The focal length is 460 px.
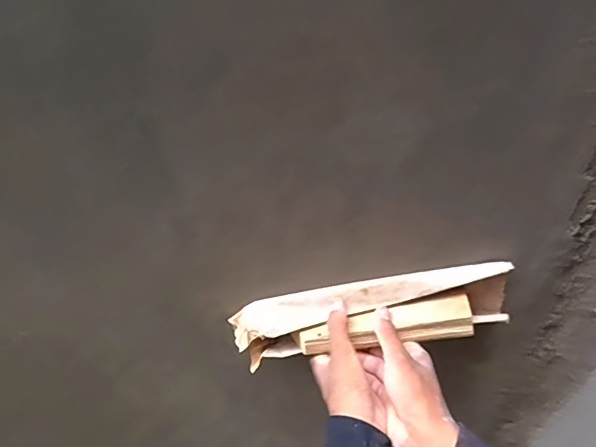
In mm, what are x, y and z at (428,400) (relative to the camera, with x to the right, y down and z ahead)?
(113, 153, 398)

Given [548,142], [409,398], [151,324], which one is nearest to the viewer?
[548,142]

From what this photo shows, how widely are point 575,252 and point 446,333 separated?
146mm

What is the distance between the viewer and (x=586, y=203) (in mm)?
397

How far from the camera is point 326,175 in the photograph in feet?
1.191

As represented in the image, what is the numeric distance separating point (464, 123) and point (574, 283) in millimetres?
265

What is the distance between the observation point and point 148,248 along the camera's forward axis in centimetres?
43.6

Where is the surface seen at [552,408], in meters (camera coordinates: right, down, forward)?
(0.400, 0.291, 0.723)

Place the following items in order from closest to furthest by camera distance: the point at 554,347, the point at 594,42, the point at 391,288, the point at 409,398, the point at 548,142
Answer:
the point at 594,42
the point at 548,142
the point at 409,398
the point at 391,288
the point at 554,347

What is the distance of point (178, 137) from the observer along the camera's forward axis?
1.090 feet

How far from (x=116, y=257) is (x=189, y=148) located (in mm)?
168

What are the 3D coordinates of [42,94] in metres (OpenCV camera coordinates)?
(-0.174, -0.088, 0.315)

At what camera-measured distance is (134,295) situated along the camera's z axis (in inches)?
19.22

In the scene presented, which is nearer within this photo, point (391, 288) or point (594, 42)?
point (594, 42)

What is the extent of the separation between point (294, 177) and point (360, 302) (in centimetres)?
17.3

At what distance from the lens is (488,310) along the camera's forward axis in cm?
50.2

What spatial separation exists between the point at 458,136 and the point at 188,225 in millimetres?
235

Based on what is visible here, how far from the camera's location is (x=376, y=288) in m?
0.464

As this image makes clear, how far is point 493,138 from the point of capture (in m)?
0.346

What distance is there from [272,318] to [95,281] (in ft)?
0.607

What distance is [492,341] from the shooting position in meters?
0.568

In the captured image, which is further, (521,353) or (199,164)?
(521,353)

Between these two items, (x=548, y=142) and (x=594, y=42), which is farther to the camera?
(x=548, y=142)
